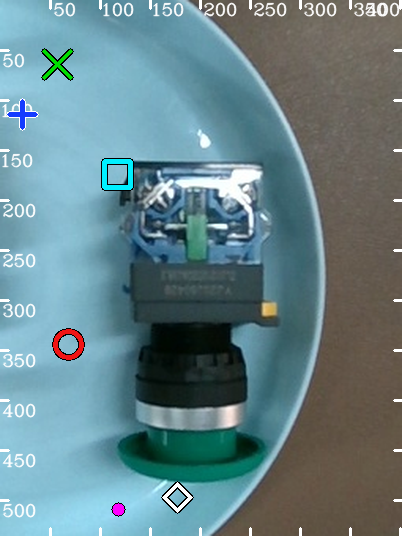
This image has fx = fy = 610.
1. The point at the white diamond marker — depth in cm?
approx. 17.3cm
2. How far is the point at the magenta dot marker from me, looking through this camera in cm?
approx. 17.7cm
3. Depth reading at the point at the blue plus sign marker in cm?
approx. 17.2cm
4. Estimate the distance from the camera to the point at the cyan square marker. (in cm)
approx. 17.5cm
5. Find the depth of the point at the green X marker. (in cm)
approx. 17.1cm
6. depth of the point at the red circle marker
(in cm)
approx. 17.7cm
